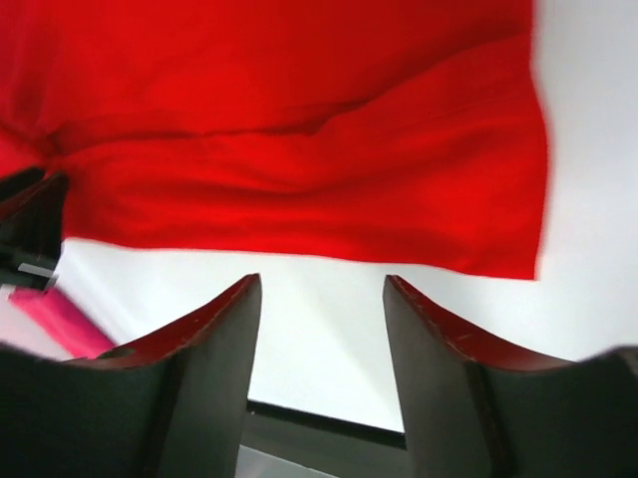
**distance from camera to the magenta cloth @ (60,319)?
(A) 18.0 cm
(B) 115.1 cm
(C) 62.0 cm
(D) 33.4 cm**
C

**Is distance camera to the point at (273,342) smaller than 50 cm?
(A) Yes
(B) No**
A

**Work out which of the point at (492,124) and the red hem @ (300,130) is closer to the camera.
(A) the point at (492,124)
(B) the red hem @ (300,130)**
A

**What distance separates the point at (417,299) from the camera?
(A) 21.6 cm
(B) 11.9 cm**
B

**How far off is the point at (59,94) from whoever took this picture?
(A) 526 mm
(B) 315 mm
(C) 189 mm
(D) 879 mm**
B

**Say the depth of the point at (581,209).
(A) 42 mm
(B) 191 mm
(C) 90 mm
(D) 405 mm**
B

